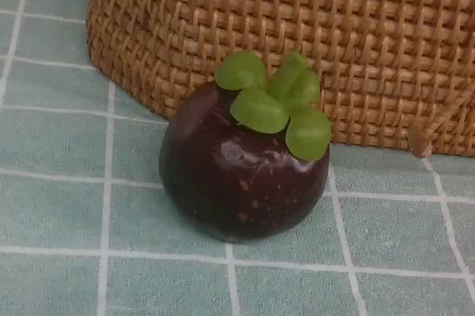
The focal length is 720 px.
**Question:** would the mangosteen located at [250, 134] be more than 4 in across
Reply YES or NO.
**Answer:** NO.

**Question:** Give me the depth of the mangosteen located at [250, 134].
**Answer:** Close to 25.3 cm.

